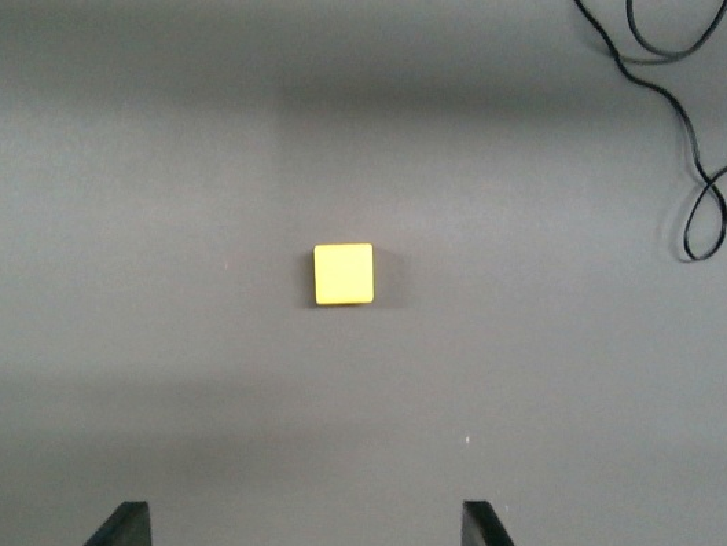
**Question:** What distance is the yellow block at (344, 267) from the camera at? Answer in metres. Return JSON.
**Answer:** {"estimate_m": 0.463}

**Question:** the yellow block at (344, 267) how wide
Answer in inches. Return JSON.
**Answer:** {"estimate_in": 2.0}

